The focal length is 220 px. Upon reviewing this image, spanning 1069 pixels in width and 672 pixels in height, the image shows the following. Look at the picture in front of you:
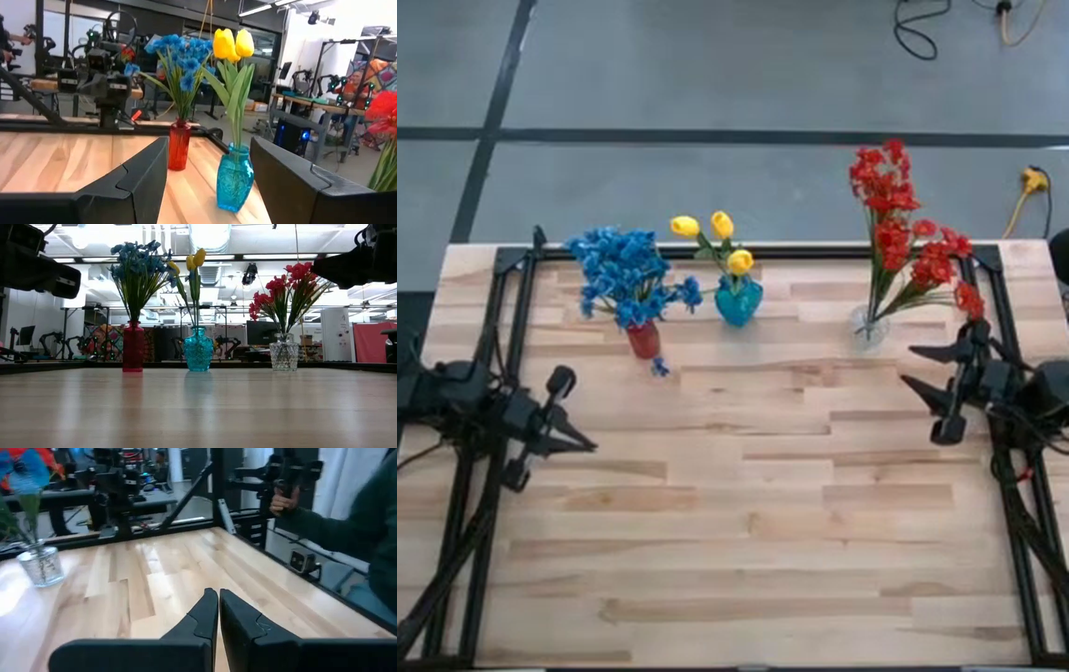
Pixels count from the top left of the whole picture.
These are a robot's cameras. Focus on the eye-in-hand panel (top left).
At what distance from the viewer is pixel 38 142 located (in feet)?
1.900

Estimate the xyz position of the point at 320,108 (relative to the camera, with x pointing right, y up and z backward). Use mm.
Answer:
(1673, 51, -2987)

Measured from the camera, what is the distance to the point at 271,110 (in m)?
3.944

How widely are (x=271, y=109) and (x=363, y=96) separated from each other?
138.5 centimetres

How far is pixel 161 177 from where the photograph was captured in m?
0.085

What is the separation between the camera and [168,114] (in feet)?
14.301

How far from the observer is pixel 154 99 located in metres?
4.666

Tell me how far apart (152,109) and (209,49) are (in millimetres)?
4179

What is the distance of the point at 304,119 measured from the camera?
319.2 centimetres

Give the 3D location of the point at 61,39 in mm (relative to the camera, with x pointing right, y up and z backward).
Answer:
(-2172, 1161, -3374)

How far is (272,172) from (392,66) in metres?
4.764

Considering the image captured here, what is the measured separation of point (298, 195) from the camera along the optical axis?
0.230 feet

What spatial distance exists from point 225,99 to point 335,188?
1.088ft

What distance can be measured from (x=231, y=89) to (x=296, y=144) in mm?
3089

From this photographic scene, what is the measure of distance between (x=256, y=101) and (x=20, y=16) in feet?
16.689

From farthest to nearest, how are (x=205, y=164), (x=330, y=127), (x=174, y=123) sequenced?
1. (x=330, y=127)
2. (x=205, y=164)
3. (x=174, y=123)

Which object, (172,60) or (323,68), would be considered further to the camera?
(323,68)

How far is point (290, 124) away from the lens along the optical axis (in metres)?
3.256

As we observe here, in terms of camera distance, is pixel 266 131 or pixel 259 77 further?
pixel 259 77

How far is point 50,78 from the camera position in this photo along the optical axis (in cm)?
163.9

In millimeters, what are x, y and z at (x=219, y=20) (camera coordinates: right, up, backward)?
(477, 2119, -5000)

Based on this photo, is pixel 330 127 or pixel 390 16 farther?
pixel 390 16

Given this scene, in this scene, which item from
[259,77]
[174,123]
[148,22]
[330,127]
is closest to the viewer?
[174,123]
